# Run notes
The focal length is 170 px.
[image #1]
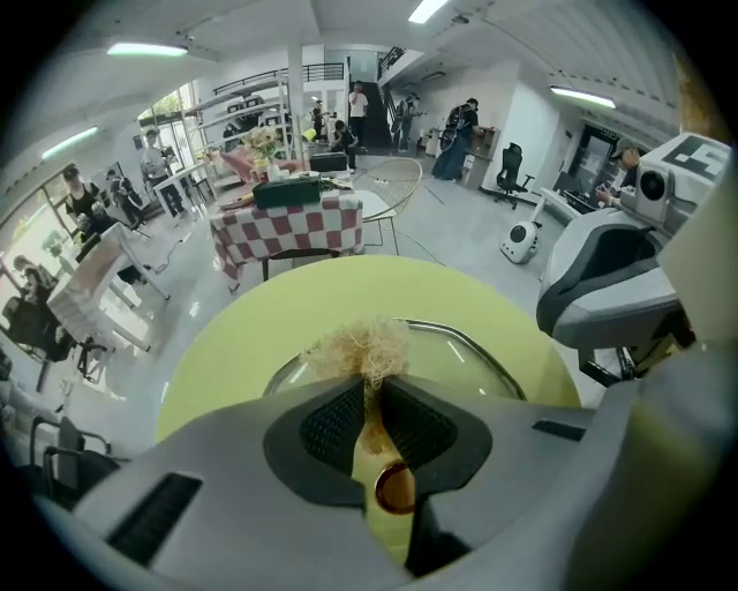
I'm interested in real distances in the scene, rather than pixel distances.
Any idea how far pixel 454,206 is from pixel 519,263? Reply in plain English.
It comes to 4.5 ft.

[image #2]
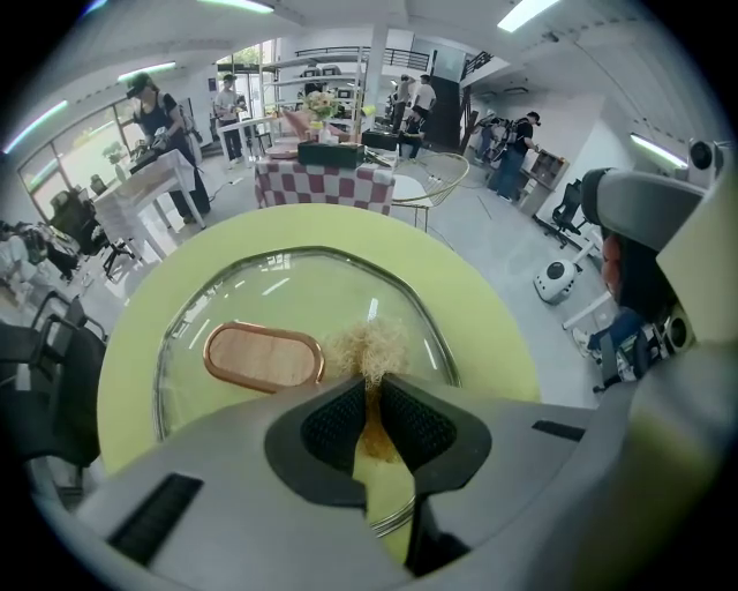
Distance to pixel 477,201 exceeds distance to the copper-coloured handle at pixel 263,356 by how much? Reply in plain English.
by 7.8 ft

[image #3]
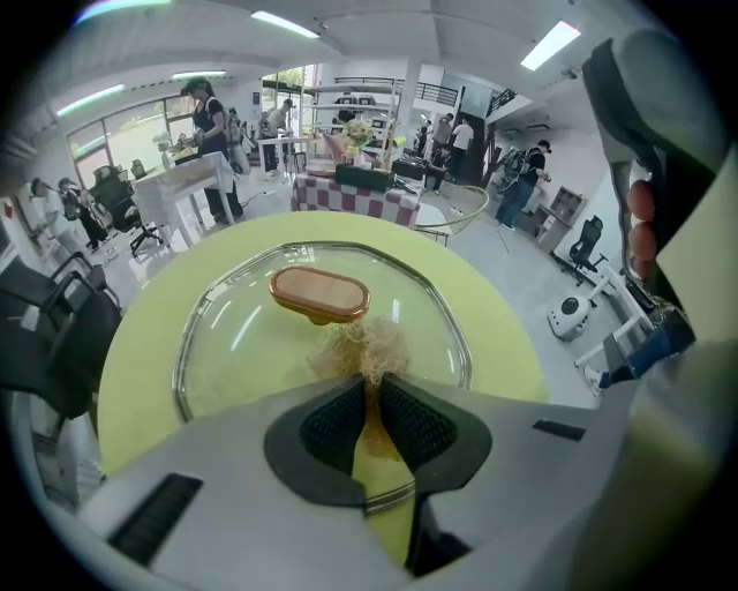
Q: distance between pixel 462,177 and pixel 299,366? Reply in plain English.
Around 18.7 ft, point to point.

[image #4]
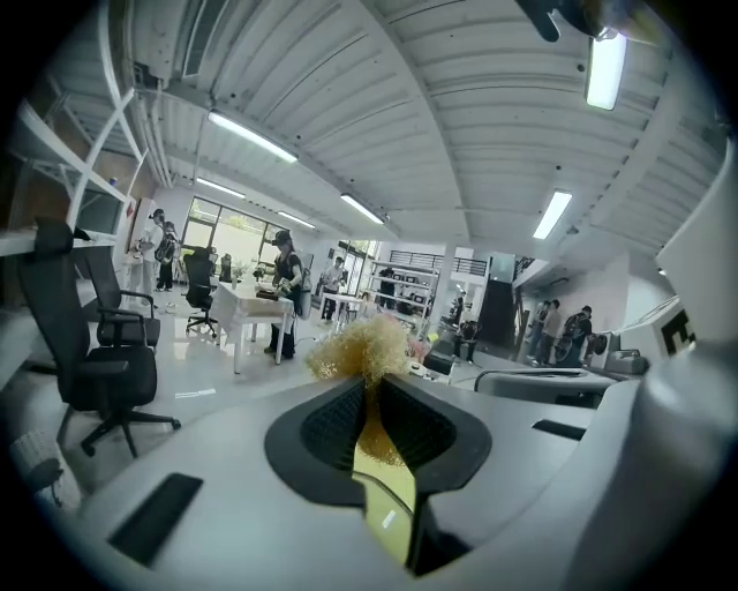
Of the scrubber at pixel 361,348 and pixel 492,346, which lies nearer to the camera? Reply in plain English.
The nearer one is the scrubber at pixel 361,348.

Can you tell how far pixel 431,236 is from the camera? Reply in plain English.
Estimated at 14.4 ft.

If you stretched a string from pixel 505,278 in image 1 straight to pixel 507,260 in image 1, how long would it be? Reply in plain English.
My estimate is 1.2 ft.

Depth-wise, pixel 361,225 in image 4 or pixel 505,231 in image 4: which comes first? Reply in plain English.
Pixel 505,231 in image 4 sits closer.

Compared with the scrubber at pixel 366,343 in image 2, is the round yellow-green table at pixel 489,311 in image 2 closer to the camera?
Nope

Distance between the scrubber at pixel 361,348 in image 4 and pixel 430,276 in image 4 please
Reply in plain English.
I get 14.4 ft.

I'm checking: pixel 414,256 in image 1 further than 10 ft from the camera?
Nope

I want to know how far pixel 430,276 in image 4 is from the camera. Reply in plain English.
Depth: 13.8 ft.

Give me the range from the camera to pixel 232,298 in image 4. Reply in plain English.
It's 4.7 ft away.

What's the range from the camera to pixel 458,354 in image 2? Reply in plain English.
It's 0.6 ft away.

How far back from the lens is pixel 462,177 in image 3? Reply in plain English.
Around 13.2 ft.

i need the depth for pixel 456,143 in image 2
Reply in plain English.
11.8 ft.

